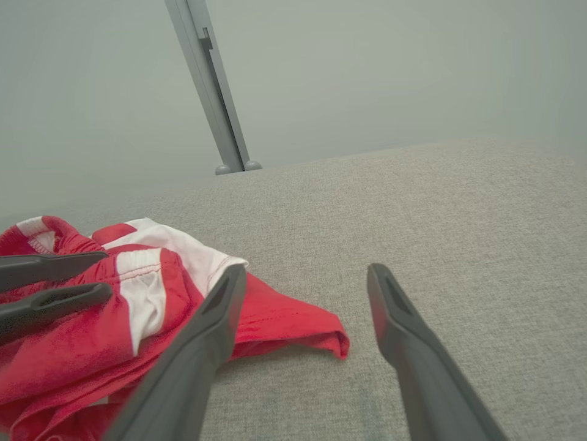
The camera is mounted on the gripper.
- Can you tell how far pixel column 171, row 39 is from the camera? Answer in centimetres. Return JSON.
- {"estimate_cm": 58.3}
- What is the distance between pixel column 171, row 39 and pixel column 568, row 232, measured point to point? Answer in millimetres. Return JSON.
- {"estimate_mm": 662}
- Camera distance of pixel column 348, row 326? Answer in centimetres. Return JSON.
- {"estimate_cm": 17.5}
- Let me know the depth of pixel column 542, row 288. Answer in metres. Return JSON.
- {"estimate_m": 0.175}
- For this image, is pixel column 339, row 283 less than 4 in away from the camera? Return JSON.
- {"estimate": false}
